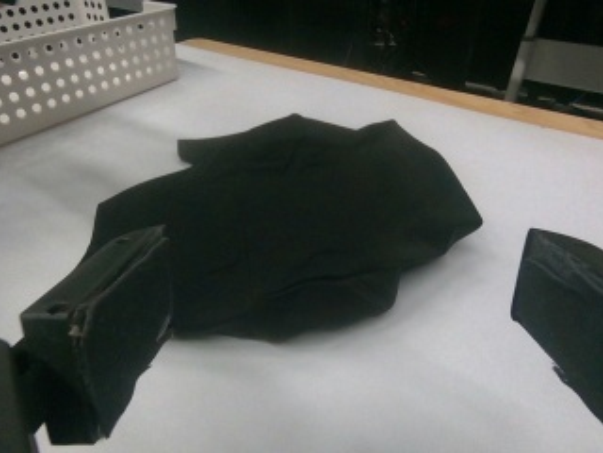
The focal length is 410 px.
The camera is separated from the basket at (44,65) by 38 cm.
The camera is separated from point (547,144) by 37 cm.
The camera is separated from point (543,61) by 149 cm.
